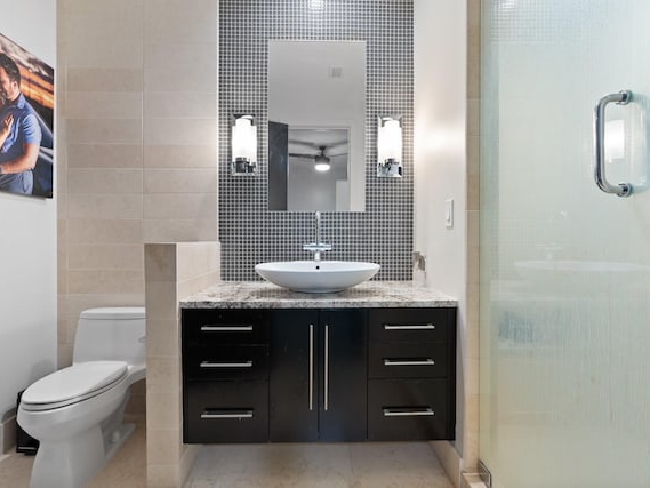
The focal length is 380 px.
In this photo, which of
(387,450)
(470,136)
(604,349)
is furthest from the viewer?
(387,450)

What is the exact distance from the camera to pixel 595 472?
958 millimetres

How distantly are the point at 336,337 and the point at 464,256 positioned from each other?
2.06 feet

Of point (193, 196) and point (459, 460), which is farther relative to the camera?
point (193, 196)

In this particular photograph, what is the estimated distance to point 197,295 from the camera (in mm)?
1710

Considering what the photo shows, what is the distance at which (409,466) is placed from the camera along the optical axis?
1.83 meters

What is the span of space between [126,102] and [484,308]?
2.19 m

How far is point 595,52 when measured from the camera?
962 millimetres

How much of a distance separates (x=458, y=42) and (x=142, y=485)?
233cm

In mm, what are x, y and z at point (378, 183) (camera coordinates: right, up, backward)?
(318, 360, -2279)

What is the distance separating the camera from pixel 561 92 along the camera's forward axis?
1084mm

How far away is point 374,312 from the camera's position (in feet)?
5.36

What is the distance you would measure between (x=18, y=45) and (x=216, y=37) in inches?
38.9

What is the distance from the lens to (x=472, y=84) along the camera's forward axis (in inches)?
60.7

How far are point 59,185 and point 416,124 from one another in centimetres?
210

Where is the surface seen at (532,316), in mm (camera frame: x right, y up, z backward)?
(652, -226, -1213)

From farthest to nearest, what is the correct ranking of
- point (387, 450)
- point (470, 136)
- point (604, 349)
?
point (387, 450)
point (470, 136)
point (604, 349)

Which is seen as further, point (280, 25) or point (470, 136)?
point (280, 25)

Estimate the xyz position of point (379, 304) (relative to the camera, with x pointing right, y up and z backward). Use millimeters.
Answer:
(233, -259, -1638)

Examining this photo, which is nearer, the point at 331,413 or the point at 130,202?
the point at 331,413

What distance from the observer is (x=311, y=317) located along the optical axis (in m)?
1.62

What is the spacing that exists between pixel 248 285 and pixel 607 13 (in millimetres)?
1783

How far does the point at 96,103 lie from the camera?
219 centimetres
